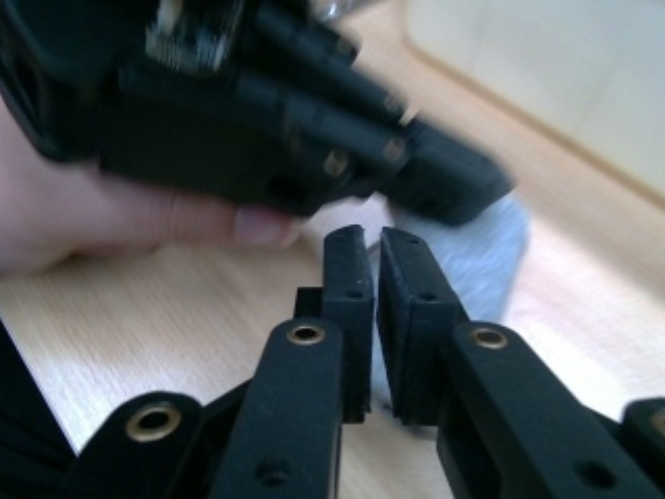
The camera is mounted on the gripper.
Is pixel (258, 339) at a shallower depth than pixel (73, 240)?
no
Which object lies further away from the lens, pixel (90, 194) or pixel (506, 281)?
pixel (506, 281)
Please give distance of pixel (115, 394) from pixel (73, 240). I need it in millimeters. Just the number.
56
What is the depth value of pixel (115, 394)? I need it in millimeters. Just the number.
146
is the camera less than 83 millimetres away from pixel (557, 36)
no
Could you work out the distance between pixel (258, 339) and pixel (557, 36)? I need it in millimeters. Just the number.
159
